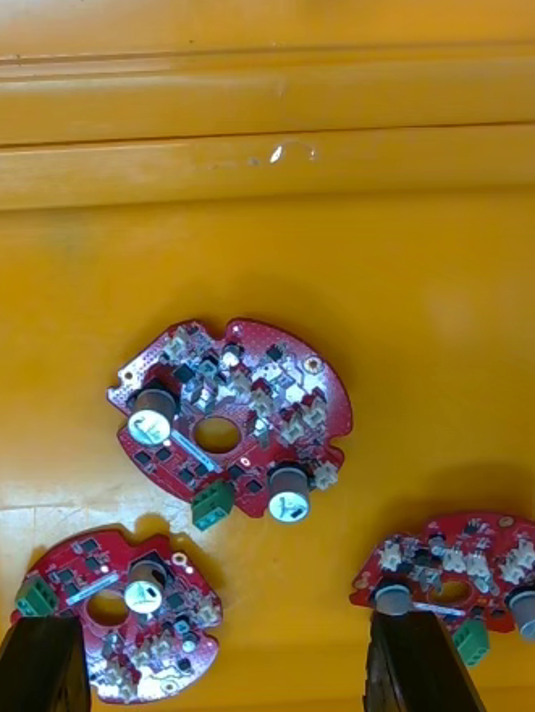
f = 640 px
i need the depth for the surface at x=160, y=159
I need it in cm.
It's roughly 15.2 cm from the lens.
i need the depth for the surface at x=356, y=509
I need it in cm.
It's roughly 28.2 cm from the lens.
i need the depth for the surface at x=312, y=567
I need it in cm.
It's roughly 29.3 cm from the lens.
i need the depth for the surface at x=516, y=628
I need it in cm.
It's roughly 32.0 cm from the lens.
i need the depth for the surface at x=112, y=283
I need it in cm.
It's roughly 22.9 cm from the lens.
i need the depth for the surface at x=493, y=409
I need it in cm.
It's roughly 26.6 cm from the lens.
